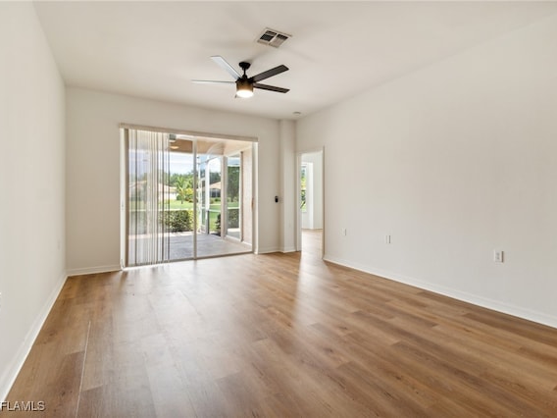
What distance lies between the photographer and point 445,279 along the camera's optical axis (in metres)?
3.63

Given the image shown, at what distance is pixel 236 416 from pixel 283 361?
0.61m

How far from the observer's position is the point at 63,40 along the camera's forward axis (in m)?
3.33

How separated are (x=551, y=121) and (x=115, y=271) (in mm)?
5886

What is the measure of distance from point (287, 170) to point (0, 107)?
16.3 feet

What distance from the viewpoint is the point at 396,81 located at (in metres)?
4.20

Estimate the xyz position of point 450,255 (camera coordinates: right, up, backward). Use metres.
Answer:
(2.07, -0.56, -3.57)

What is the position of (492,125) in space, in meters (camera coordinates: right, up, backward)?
(2.27, 0.89, -3.14)

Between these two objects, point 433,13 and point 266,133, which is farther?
point 266,133

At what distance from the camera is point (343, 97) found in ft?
16.5

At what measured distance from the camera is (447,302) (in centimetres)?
338

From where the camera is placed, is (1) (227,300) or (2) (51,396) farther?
(1) (227,300)

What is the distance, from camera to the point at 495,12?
8.75ft

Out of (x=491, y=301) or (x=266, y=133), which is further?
(x=266, y=133)

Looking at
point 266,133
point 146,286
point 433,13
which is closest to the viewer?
point 433,13

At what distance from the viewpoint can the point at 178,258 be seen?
18.9 ft

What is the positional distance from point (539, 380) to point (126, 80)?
17.8 feet

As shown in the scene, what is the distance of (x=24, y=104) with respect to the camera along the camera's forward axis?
2.49 meters

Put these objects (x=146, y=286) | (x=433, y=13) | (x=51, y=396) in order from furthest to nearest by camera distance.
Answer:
(x=146, y=286), (x=433, y=13), (x=51, y=396)

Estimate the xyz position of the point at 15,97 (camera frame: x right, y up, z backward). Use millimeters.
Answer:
(-1877, 795, -2267)

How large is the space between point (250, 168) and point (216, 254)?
1.94m

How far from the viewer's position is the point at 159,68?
395 cm

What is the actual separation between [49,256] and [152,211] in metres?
1.86
